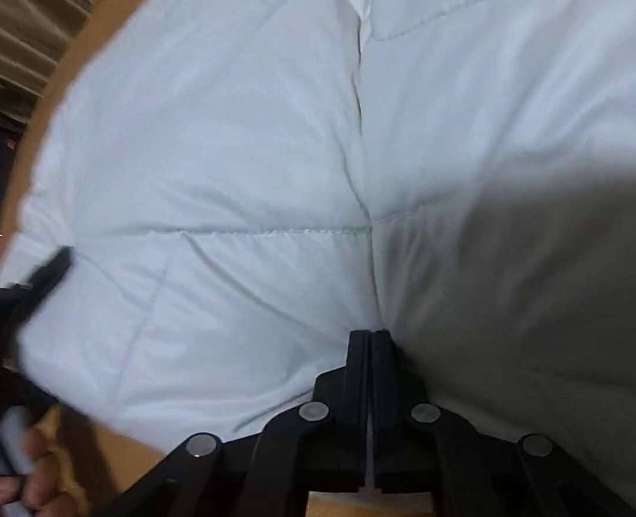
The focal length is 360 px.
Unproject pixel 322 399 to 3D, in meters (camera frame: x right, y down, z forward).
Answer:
(0.001, 0.035, 0.085)

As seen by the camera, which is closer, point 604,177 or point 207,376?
point 604,177

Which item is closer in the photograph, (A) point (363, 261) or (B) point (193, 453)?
(B) point (193, 453)

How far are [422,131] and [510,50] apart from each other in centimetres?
4.1

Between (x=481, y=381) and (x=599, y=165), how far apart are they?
6.9 centimetres

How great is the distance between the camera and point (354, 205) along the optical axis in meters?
0.12

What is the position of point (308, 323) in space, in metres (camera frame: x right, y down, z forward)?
(-0.003, 0.022, 0.120)

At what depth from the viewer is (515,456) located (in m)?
0.06

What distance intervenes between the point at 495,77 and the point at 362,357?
0.09m

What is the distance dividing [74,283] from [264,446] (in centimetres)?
18.8

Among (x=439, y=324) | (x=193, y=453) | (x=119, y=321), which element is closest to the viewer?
(x=193, y=453)

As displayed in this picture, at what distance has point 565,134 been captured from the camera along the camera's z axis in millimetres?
77

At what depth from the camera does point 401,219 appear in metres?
0.11

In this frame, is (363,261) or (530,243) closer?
(530,243)

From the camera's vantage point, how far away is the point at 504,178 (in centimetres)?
8.7

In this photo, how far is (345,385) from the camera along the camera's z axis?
0.09 m

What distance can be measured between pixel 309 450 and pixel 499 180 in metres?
0.08

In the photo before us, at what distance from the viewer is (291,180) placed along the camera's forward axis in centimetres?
12.9

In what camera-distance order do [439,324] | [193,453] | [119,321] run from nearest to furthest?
[193,453], [439,324], [119,321]

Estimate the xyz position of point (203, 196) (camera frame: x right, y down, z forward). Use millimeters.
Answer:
(-49, -26, 146)

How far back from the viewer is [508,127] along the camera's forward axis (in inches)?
3.43

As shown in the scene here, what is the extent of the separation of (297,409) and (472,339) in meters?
0.05

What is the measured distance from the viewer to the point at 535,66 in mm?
82
